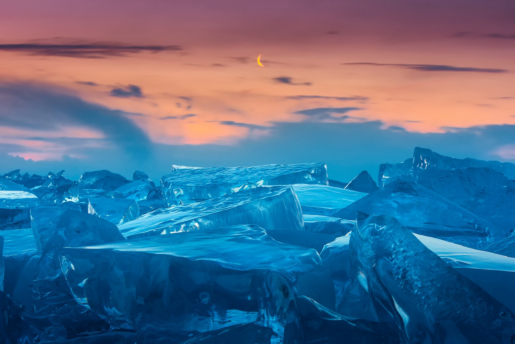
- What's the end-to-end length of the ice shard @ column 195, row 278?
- About 1.00 meters
